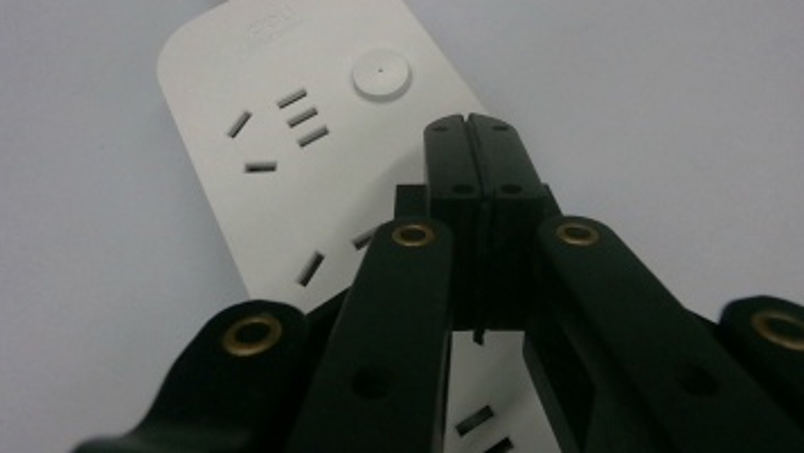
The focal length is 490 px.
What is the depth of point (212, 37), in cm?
13.0
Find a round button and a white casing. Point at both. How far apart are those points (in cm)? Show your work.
Round button: at (383, 70), depth ≈ 12.1 cm
White casing: at (289, 41), depth ≈ 12.8 cm
Difference in the image plane ≈ 2.7 cm
Depth difference = 12.8 - 12.1 = 0.7 cm
Distance = sqrt(difference in the image plane^2 + depth difference^2) = sqrt(2.7^2 + 0.7^2) = 2.8 cm
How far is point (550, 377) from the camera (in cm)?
7.4
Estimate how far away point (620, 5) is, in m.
0.166
